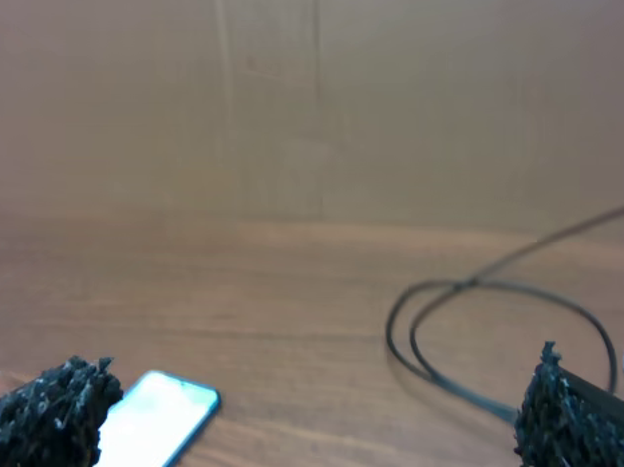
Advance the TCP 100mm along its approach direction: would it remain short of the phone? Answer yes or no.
Yes
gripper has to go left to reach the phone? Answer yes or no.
Yes
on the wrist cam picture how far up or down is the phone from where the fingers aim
Down by 197mm
